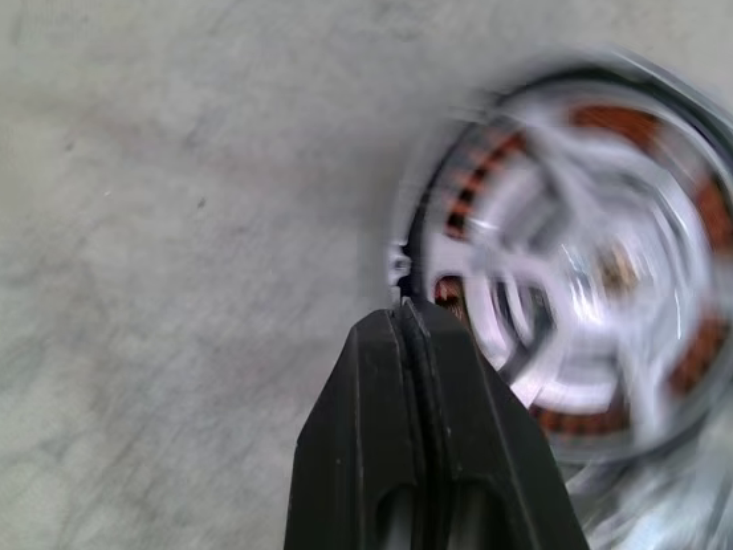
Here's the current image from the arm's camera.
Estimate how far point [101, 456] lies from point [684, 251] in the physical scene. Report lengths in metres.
0.134 metres
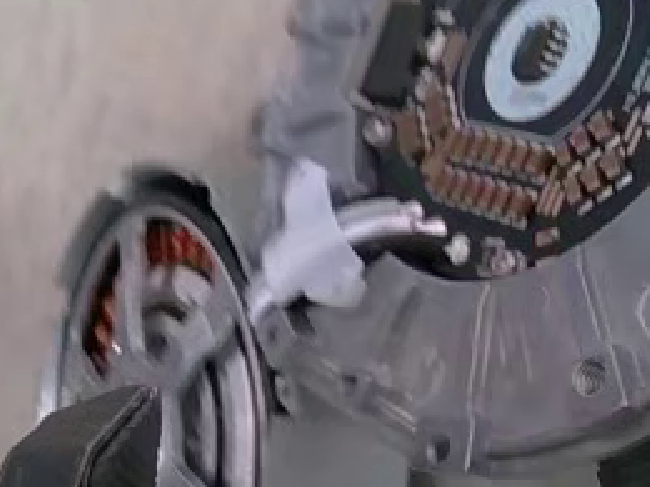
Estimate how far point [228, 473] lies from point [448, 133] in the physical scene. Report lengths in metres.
0.055 metres
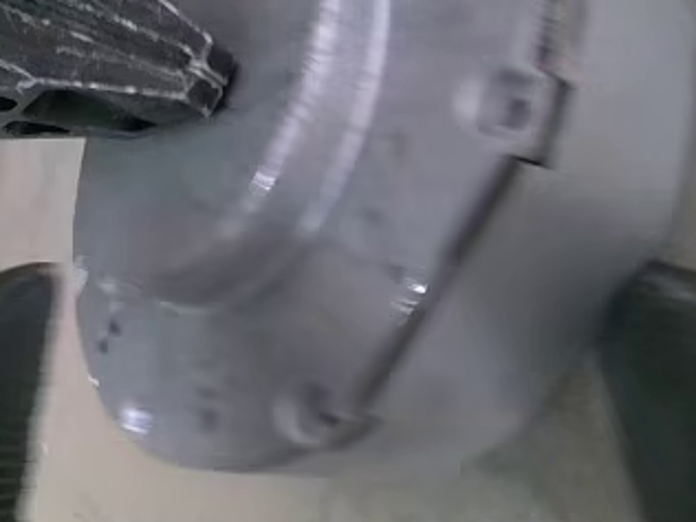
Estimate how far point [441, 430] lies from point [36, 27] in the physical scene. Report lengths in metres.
0.065 metres
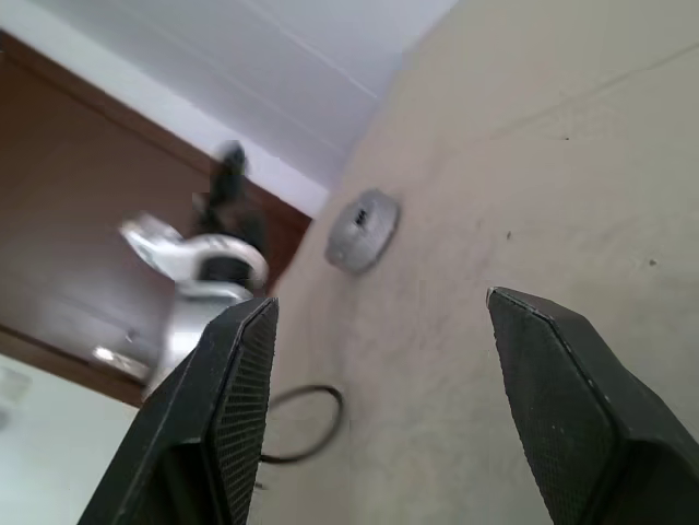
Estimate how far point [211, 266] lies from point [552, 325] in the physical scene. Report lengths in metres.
0.268 metres
